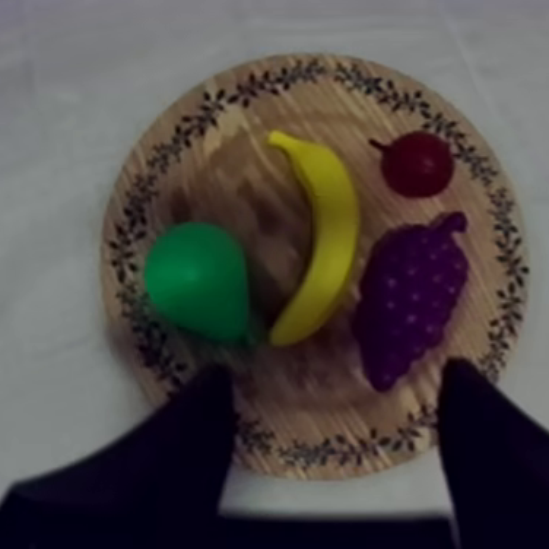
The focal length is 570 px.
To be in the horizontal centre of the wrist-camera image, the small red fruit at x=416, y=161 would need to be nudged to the left.
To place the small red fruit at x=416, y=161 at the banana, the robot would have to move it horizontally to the left in the image.
